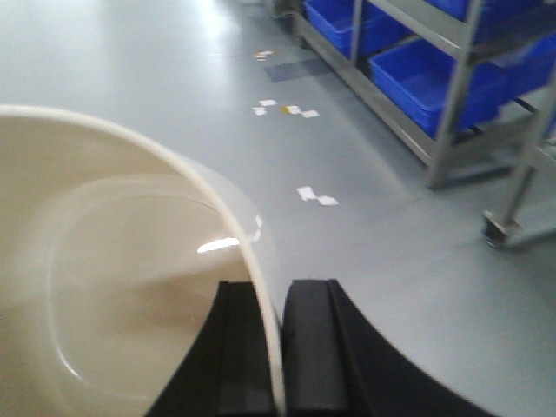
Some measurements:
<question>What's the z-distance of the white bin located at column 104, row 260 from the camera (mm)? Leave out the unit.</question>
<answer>176</answer>
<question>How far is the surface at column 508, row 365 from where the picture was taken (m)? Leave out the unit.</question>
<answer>1.070</answer>
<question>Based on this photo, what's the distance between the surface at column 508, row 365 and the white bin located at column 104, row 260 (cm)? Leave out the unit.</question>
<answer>116.7</answer>
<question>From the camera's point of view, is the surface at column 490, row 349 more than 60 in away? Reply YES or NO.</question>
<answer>NO.</answer>
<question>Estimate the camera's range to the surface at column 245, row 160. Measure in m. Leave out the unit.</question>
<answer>1.670</answer>
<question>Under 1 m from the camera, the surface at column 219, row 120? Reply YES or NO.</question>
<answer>NO.</answer>
